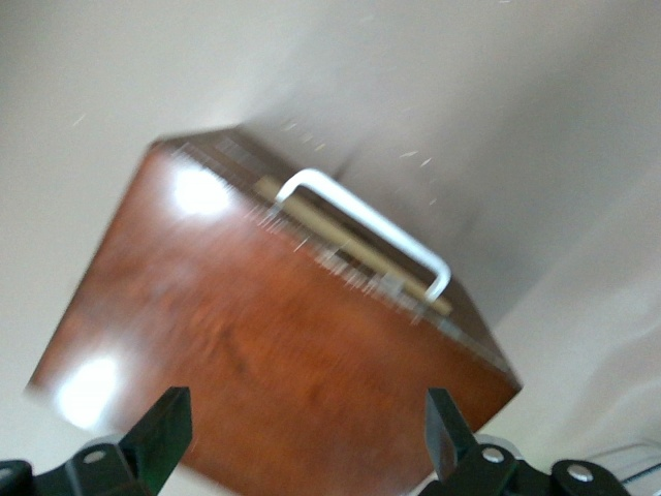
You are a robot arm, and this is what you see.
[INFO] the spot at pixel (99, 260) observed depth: 30.3 cm.
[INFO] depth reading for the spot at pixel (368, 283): 30.1 cm.
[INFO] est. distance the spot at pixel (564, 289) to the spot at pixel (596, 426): 24.0 cm.
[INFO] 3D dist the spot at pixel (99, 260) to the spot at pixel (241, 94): 25.0 cm.
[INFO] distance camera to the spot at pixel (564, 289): 51.8 cm.
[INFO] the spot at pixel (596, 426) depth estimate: 59.1 cm.
